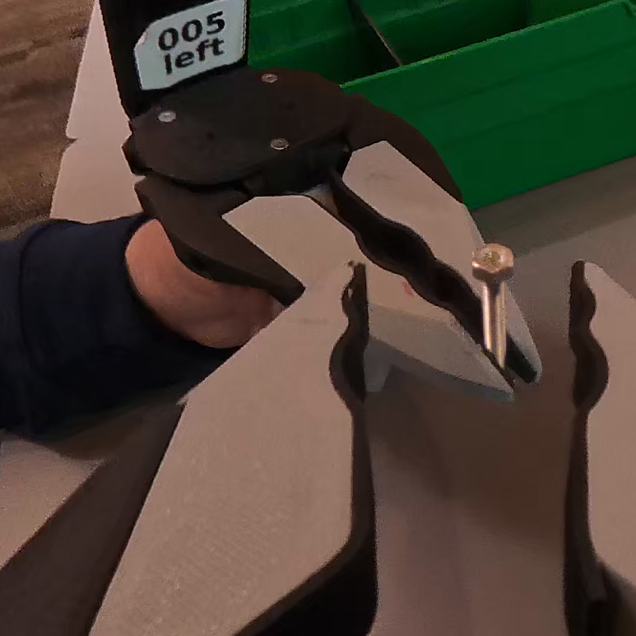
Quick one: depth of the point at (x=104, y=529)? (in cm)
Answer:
8.2 centimeters
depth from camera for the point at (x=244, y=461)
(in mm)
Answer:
88 millimeters
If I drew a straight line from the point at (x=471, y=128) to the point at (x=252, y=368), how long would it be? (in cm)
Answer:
27.8 centimeters
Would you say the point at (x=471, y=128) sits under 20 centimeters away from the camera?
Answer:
no
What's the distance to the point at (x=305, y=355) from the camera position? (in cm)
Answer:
10.6 centimeters
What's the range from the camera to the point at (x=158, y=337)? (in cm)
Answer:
31.6 centimeters
